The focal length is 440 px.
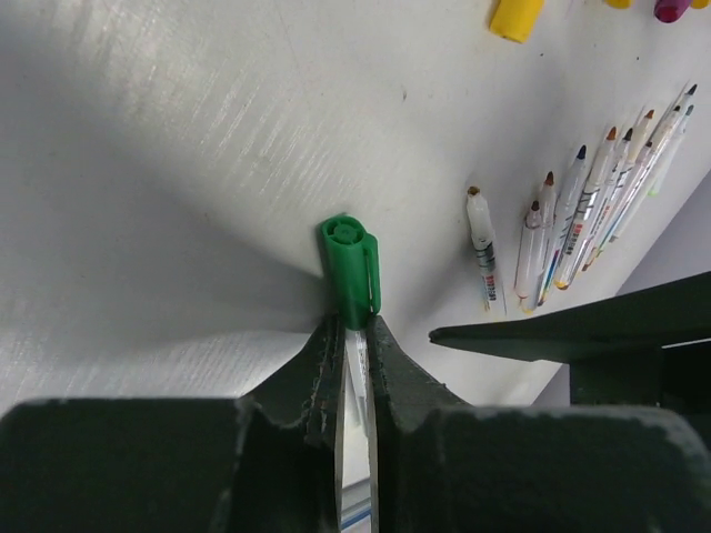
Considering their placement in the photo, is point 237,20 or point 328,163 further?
point 328,163

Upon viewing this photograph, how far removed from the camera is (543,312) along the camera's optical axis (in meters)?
0.375

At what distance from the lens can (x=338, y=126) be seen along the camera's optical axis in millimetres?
104

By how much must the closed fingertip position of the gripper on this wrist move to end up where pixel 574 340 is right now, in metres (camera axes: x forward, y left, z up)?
(0.023, -0.087, -0.010)

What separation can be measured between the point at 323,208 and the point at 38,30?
0.069 metres

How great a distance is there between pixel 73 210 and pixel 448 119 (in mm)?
102

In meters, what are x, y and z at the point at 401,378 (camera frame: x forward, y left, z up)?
(0.089, -0.009, -0.022)

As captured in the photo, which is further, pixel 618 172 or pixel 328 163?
pixel 618 172

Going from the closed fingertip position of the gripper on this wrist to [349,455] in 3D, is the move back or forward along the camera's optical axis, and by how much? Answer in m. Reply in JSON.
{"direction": "forward", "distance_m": 0.087}

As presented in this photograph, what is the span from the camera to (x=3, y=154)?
0.208 feet

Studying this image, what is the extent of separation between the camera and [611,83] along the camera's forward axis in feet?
0.667

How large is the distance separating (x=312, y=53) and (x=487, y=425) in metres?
0.082

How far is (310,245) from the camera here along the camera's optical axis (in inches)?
4.77

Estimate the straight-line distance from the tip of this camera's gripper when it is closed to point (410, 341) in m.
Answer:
0.066

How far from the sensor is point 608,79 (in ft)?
0.649

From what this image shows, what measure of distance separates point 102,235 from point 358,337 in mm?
90

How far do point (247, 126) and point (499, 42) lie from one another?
8.6cm

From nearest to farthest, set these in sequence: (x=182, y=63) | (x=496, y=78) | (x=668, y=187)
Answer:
(x=182, y=63)
(x=496, y=78)
(x=668, y=187)

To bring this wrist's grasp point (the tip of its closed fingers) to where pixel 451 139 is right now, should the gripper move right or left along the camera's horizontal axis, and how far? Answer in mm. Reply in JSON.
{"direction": "right", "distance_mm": 30}

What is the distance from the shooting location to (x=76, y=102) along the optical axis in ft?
0.216

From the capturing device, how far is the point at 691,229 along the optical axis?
0.646m

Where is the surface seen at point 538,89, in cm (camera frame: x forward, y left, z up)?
(16.0, -6.7, 6.7)

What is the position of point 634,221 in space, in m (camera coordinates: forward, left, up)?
(0.439, -0.284, 0.050)

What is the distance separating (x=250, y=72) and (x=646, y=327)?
6.31 inches

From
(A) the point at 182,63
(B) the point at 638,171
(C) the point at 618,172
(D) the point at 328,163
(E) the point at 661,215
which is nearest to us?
(A) the point at 182,63

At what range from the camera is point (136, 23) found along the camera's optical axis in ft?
0.215
